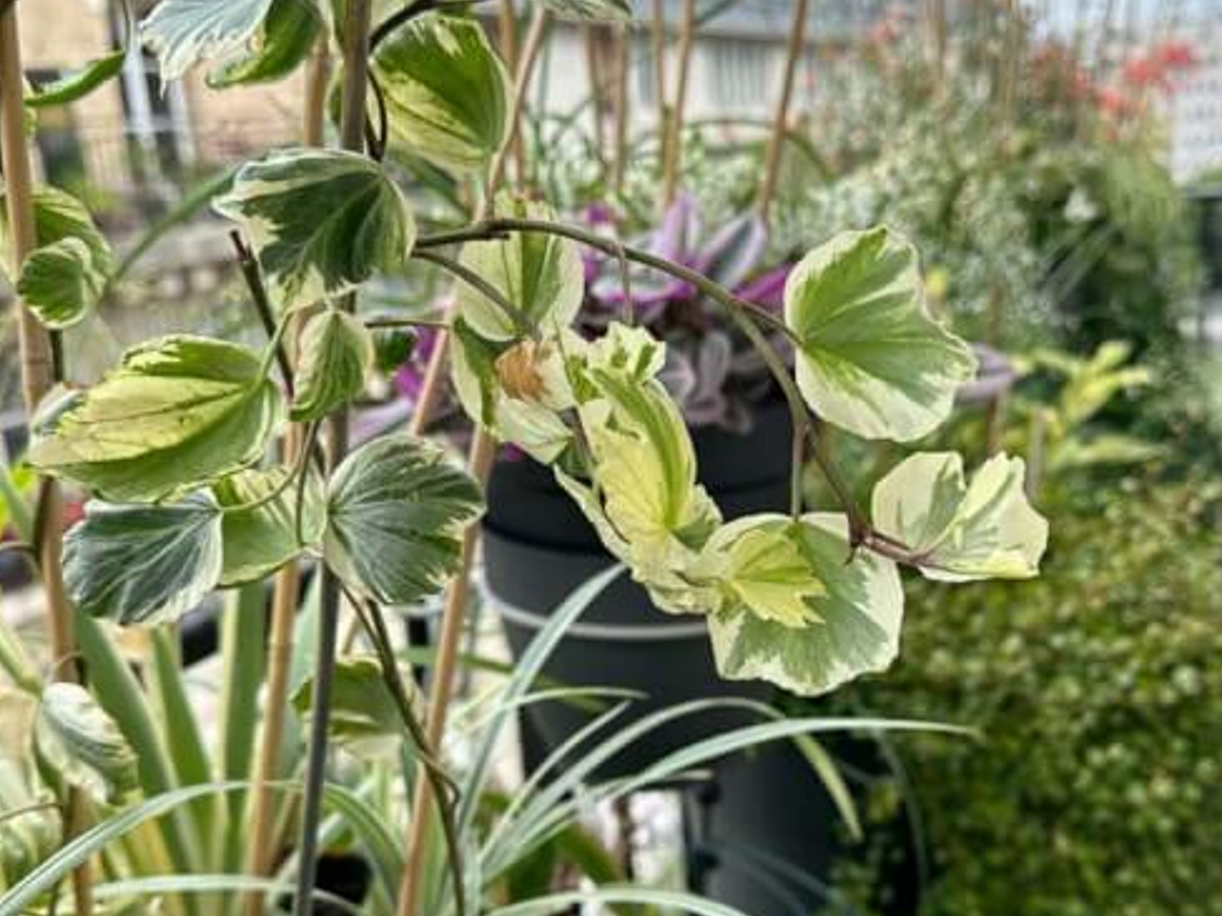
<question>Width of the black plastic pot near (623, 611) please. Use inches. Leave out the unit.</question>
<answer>10.6</answer>
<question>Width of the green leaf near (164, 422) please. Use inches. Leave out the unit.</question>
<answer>2.2</answer>
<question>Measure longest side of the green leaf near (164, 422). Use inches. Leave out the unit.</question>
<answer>3.7</answer>
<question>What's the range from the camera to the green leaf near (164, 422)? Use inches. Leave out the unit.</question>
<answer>31.8</answer>
